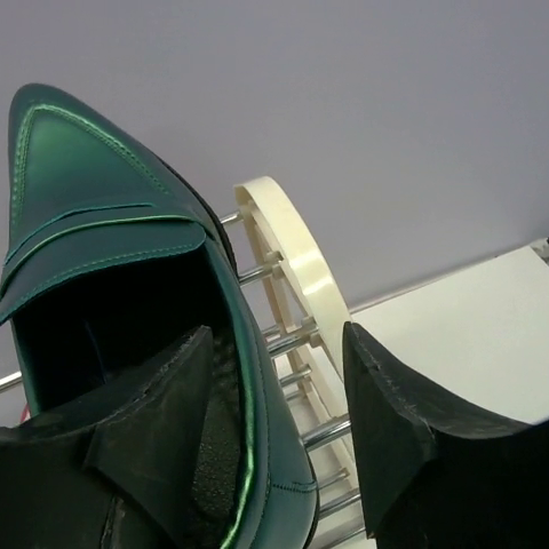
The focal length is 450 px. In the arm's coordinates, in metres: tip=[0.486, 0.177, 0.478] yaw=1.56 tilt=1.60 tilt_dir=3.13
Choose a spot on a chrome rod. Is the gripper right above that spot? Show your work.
Chrome rod: at (337, 428)
Where the gripper would land: (317, 447)
Error right in the picture ≈ 0.010 m
Error up in the picture ≈ 0.009 m
Picture right, in the arm's axes = (cos(yaw), sin(yaw)) = (cos(1.56), sin(1.56)) = (0.011, 1.000)
Picture up, in the arm's axes = (-sin(yaw), cos(yaw)) = (-1.000, 0.011)
Move = error right × picture right + error up × picture up = 0.010 × (0.011, 1.000) + 0.009 × (-1.000, 0.011) = (-0.009, 0.010) m
Target = tip + move = (0.486, 0.177) + (-0.009, 0.010) = (0.477, 0.187) m
Length of the move = √((-0.009)² + 0.010²) = 0.013 m
Lined up (within 0.02 m)? 0.013 < 0.02, so yes
